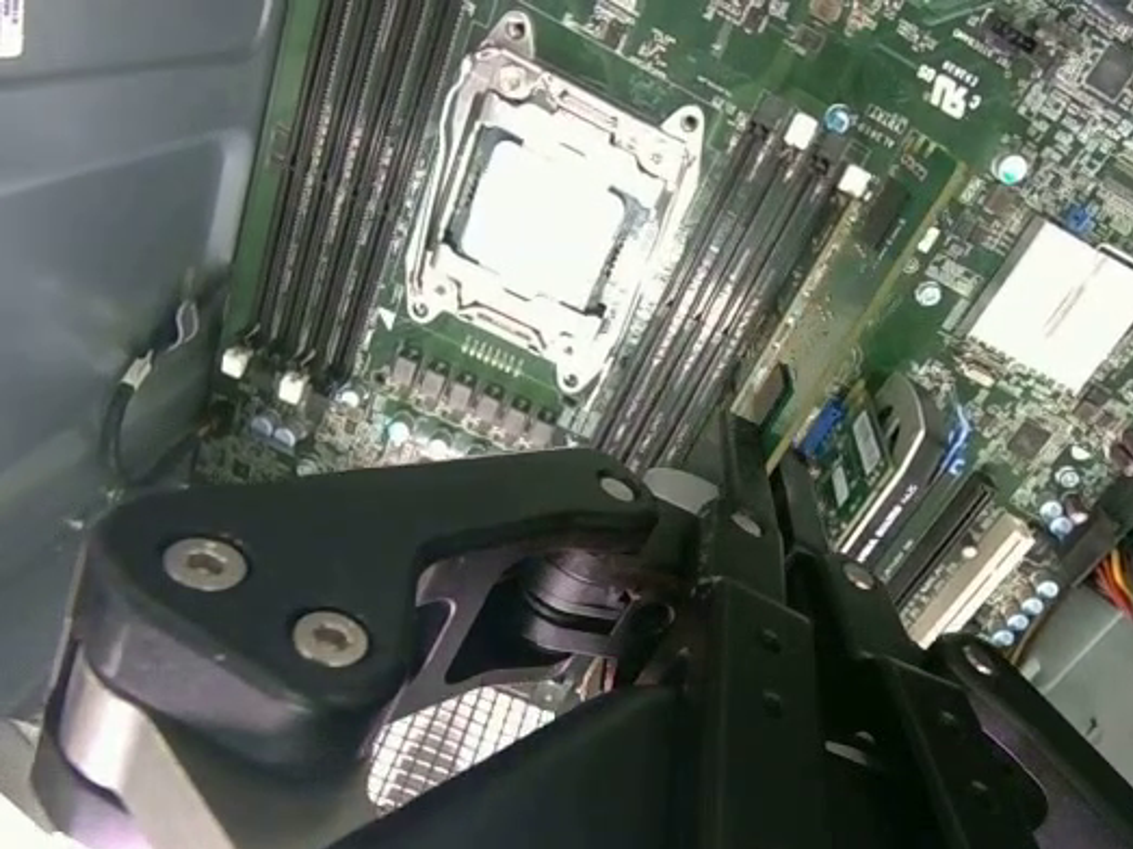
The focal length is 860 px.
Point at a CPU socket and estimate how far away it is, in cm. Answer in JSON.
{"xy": [555, 196], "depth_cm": 26.5}
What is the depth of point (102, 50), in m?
0.19
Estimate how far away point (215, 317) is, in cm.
29.7
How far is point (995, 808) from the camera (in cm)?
8.5
